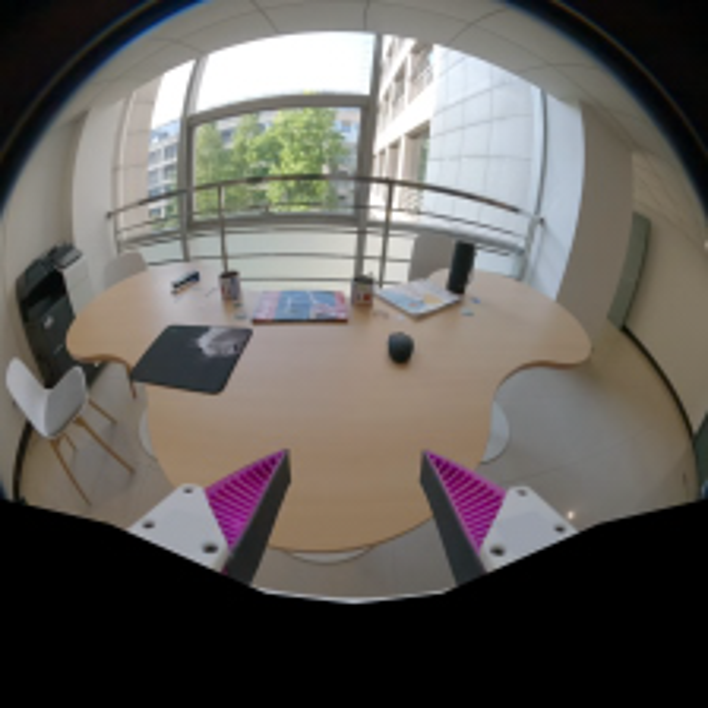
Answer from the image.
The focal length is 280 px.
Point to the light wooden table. (317, 406)
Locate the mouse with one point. (402, 346)
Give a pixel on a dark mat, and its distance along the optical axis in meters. (191, 358), 0.59 m
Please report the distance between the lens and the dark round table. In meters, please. Not visible.
